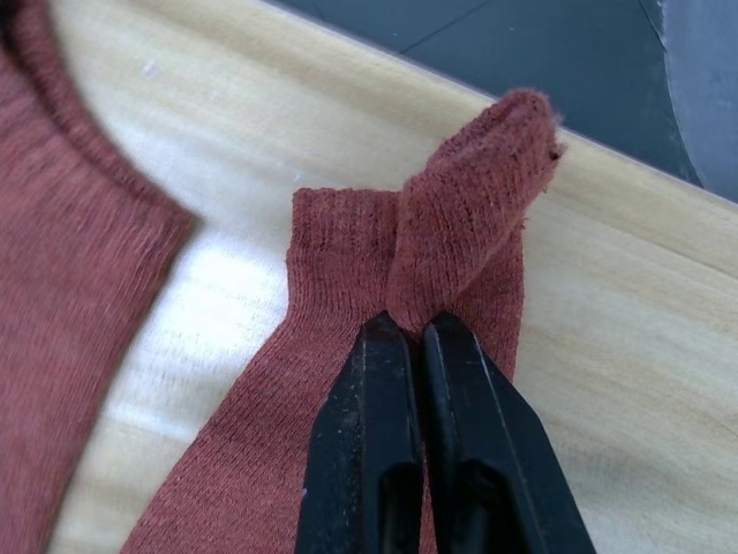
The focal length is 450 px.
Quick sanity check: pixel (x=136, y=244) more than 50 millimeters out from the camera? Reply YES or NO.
YES
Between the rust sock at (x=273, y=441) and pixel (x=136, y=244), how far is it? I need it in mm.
55 millimeters
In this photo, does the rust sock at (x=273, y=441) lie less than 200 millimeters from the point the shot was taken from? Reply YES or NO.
YES
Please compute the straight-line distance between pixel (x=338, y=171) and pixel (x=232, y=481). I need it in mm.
77 millimeters
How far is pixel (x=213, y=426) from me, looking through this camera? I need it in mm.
101 millimeters
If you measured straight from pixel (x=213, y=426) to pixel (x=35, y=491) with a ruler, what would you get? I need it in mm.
46 millimeters
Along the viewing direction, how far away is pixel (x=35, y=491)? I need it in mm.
105 millimeters
